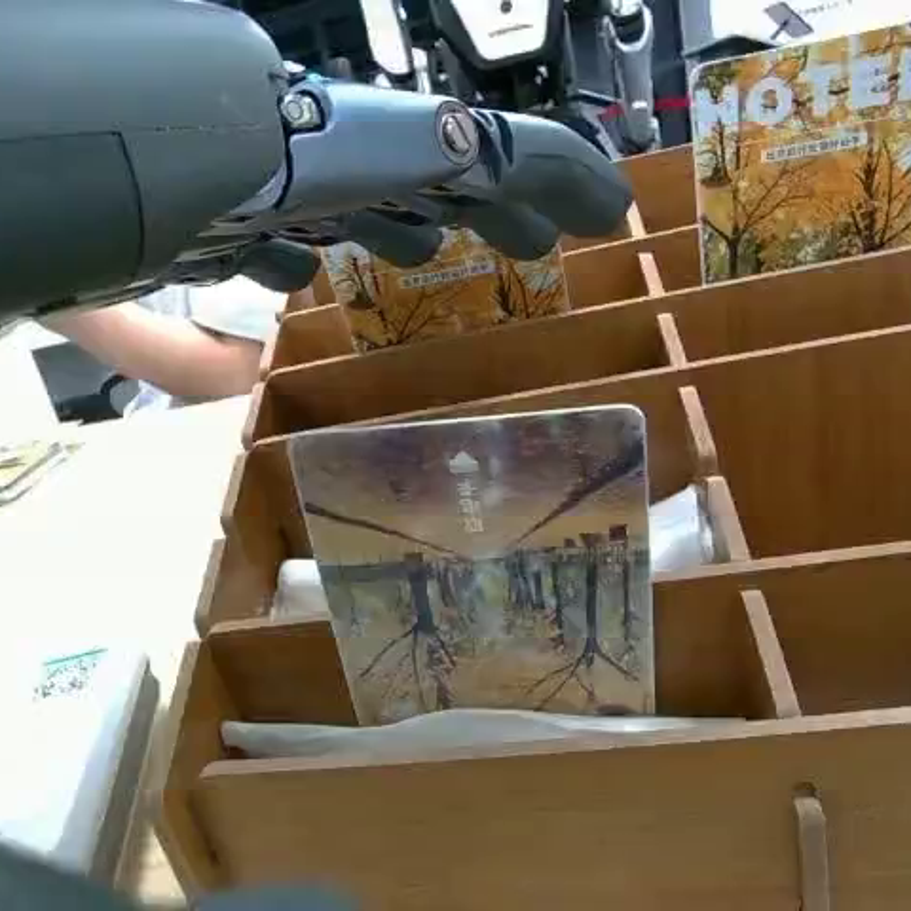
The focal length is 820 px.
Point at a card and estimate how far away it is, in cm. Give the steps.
Location: (473, 555)
Edge pixels: (319, 572), (649, 558)
Size in the image = sqrt((649 - 319)^2 + (572 - 558)^2) = 330 px
Physical size: about 5.0 cm
Depth = focal length * physical size / size in the image = 820 * 5.0 / 330 = 12.4 cm
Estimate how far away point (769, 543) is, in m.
0.169
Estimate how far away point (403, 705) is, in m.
0.138
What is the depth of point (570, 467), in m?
0.112
